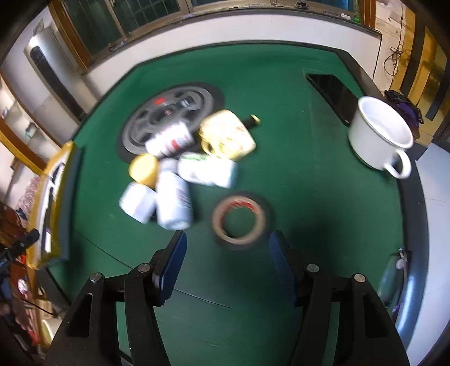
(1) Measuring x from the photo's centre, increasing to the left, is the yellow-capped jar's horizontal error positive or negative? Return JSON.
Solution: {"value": "positive"}
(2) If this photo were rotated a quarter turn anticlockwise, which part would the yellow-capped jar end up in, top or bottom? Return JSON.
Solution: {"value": "bottom"}
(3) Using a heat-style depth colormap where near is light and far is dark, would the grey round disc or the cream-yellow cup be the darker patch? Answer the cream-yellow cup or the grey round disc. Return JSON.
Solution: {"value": "the grey round disc"}
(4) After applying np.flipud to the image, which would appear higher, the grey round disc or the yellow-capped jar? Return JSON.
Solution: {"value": "the yellow-capped jar"}
